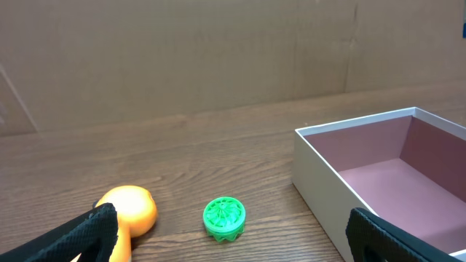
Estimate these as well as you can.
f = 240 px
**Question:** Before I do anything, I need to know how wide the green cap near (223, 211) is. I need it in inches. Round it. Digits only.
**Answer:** 2

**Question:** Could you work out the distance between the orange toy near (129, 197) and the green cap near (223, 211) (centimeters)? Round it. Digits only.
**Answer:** 11

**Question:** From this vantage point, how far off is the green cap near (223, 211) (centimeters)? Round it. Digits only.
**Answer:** 28

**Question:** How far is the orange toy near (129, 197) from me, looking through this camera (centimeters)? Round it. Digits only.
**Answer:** 27

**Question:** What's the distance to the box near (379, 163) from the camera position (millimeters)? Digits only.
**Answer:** 373

